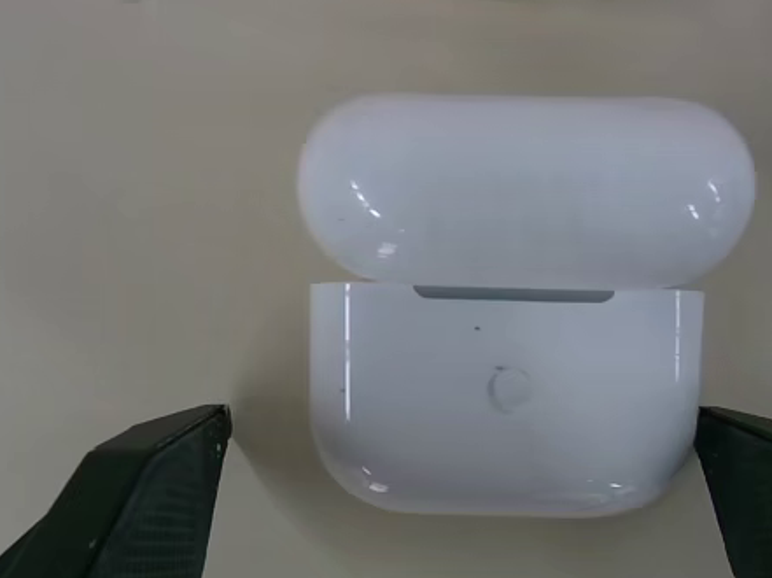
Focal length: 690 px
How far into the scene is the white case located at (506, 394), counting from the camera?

8.5 cm

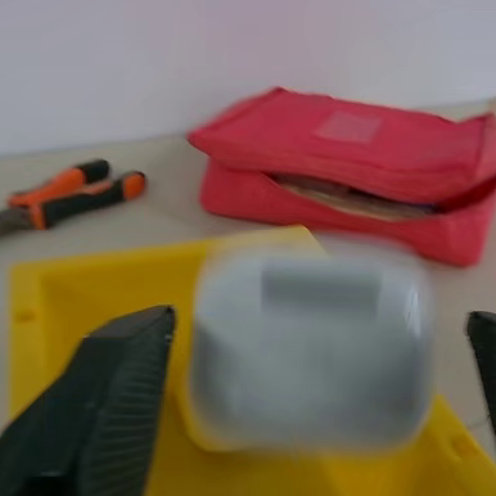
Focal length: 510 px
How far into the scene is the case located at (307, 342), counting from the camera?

9.3 cm

